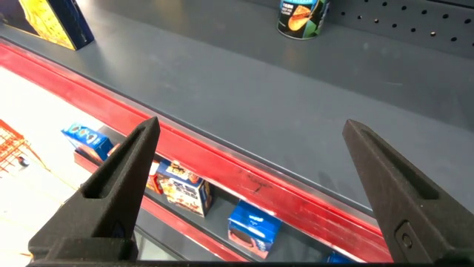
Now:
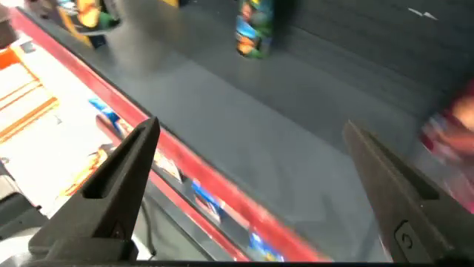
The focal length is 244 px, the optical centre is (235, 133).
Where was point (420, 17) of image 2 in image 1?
out of view
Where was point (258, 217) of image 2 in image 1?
hidden
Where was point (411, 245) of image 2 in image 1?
on the gripper
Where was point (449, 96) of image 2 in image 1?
out of view
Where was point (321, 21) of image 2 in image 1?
out of view
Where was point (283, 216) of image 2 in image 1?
hidden
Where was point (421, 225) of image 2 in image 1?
on the gripper
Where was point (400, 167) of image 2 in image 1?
on the gripper
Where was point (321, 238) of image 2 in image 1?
out of view
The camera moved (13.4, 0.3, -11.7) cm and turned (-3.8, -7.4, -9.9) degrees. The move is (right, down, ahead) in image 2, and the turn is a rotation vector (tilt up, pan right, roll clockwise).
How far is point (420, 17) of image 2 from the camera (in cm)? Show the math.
Same point in image 1: out of view, so can't triangulate
Depth by eye ~ 33.3 cm
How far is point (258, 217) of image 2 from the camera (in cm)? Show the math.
Same point in image 1: hidden, so can't triangulate
Depth by eye ~ 33.4 cm
